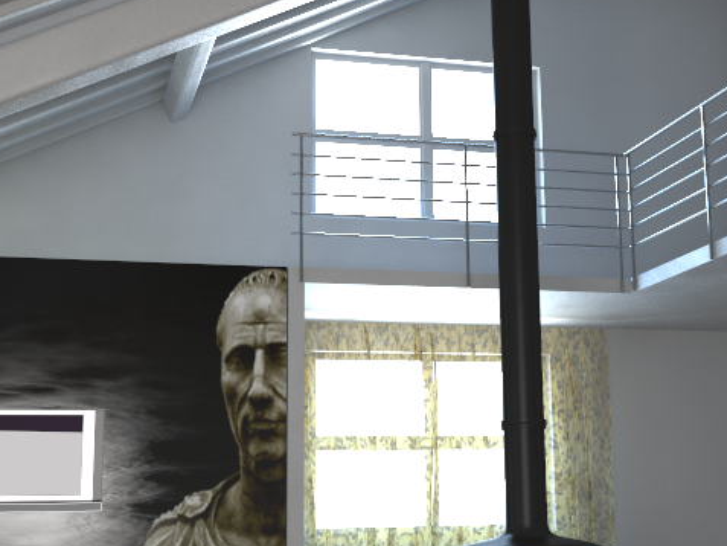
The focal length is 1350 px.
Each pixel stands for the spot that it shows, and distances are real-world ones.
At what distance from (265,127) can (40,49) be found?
378 cm

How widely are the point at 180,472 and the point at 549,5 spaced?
562 centimetres

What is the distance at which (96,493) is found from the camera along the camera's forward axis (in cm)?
867

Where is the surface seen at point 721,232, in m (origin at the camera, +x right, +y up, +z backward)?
(3.23, 0.36, -11.99)

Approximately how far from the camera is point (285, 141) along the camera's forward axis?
11.2 metres

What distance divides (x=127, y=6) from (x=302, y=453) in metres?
3.16

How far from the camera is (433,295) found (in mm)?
9805

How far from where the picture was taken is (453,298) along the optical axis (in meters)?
9.95

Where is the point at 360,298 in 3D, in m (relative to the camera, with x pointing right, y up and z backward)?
(-0.02, -0.18, -9.90)

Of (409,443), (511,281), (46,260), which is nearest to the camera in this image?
(511,281)

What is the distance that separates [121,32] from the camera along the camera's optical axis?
7.65m

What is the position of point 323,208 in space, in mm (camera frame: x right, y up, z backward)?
(-325, 540, -11302)

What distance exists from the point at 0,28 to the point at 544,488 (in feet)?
13.5

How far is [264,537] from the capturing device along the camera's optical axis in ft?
29.2

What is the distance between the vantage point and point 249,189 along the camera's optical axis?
11.1 metres

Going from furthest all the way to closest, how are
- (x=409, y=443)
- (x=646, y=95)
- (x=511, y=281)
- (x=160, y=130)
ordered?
(x=409, y=443), (x=646, y=95), (x=160, y=130), (x=511, y=281)

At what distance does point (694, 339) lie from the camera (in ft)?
38.5

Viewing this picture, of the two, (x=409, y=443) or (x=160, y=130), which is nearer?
(x=160, y=130)

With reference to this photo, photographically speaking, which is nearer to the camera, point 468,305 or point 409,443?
point 468,305

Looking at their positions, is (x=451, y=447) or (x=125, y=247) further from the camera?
(x=451, y=447)

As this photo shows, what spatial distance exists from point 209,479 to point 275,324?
111cm

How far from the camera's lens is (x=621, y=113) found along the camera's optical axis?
39.3 ft

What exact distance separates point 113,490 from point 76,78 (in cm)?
270
